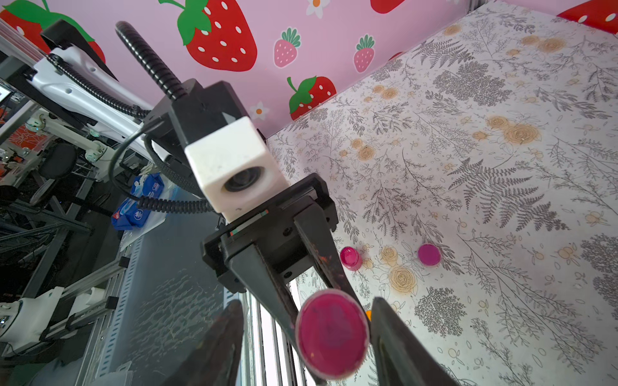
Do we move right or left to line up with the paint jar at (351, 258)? right
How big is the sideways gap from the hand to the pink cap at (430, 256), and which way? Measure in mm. right by 190
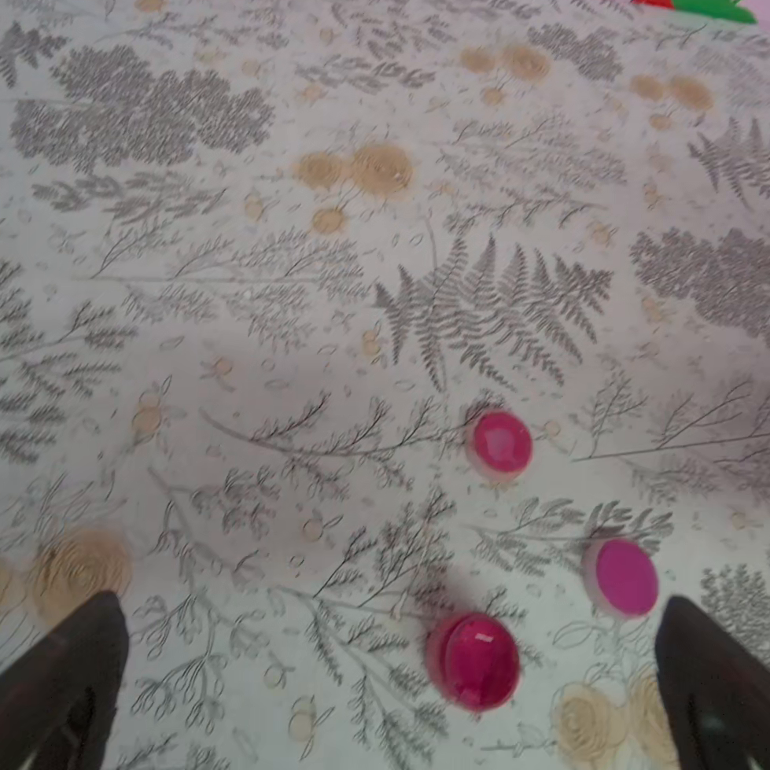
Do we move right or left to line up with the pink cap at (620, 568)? right
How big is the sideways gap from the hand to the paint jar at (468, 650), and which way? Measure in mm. right by 24
